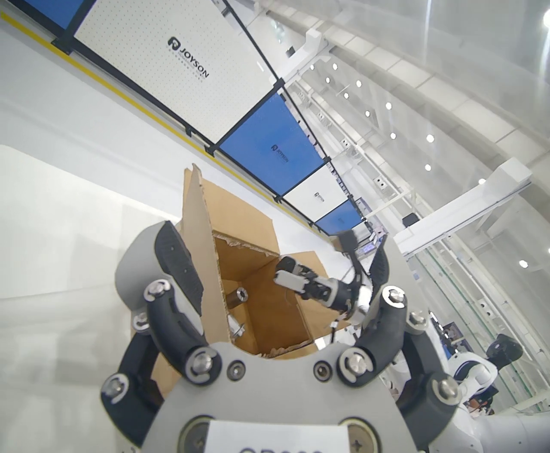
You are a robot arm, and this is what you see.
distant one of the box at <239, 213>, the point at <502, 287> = point at <502, 287>
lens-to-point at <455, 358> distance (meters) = 1.51
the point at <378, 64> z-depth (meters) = 5.65
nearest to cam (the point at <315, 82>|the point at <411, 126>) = point at <411, 126>
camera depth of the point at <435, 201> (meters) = 5.85
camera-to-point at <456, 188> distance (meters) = 5.62
